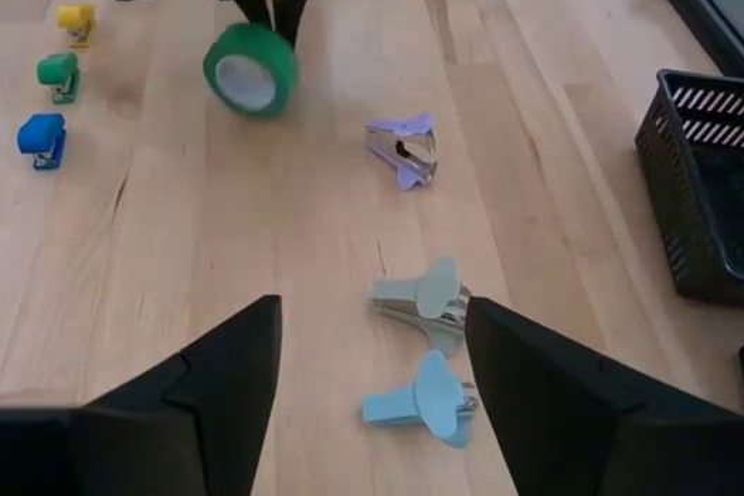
<question>How wide do my fingers need to spread to hold the green tape roll in centimeters? Answer in JSON.</question>
<answer>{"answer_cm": 6.1}</answer>
<question>Camera distance of the green tape roll in centimeters? Answer in JSON.</question>
<answer>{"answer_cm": 31.9}</answer>
